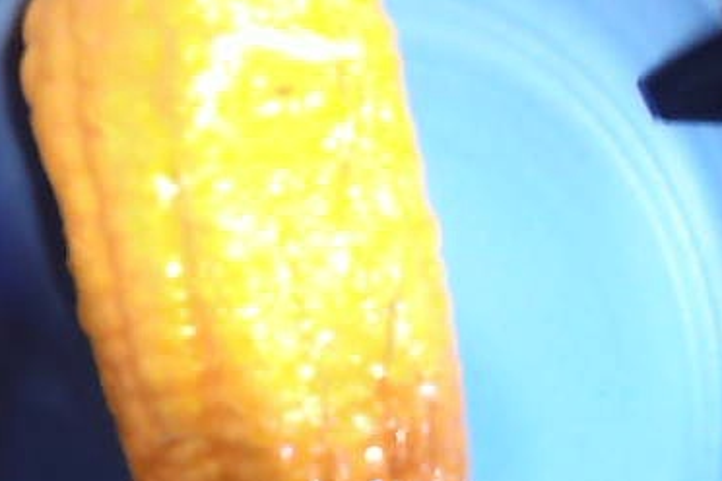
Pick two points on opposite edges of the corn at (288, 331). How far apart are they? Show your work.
Actual span: about 3.9 cm
Endpoints: (101, 373), (448, 296)
Apparent span = sqrt((448 - 101)^2 + (373 - 296)^2) = 355 px
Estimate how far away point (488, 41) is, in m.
0.178
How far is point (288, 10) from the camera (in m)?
0.089
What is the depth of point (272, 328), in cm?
8.8
